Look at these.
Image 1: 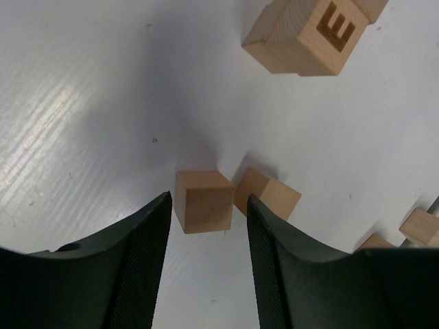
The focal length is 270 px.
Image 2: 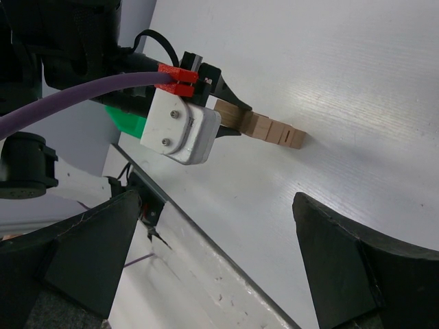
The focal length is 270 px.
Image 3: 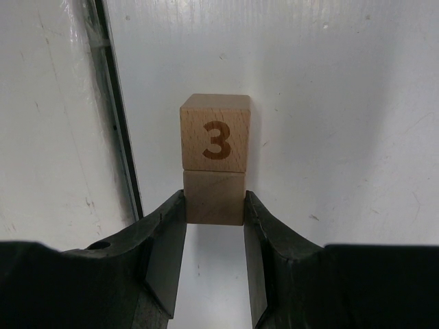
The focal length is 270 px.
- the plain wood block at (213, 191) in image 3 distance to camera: 5.1in
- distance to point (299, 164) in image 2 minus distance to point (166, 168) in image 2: -10.4in
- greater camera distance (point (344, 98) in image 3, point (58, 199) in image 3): Point (58, 199) in image 3
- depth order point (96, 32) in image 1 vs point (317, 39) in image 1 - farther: Point (96, 32) in image 1
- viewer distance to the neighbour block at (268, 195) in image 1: 6.7in
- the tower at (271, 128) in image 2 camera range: 14.4in
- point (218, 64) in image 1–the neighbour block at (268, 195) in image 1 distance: 3.5in
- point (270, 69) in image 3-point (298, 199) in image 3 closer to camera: Point (270, 69) in image 3
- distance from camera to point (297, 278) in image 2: 16.5in
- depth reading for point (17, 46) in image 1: 5.1in
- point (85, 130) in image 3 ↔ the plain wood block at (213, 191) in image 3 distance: 3.1in
